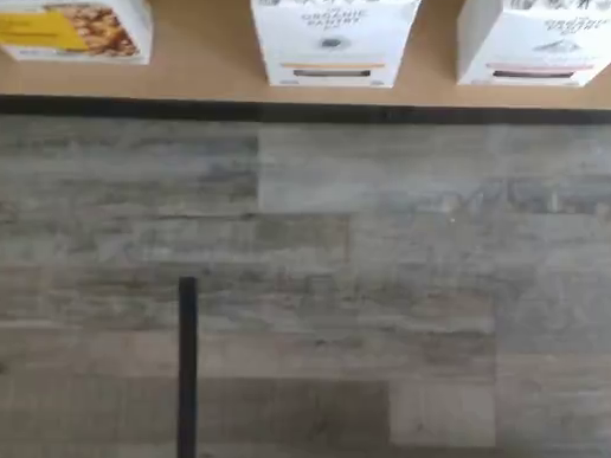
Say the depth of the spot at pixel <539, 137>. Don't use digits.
Seventy-five centimetres.
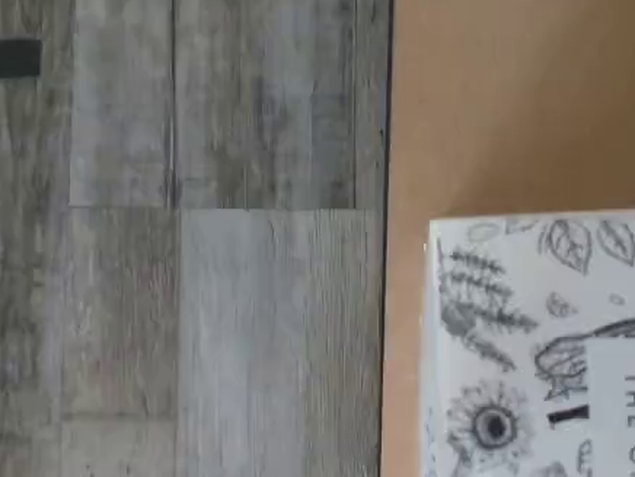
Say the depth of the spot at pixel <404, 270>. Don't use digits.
Thirty-three centimetres.
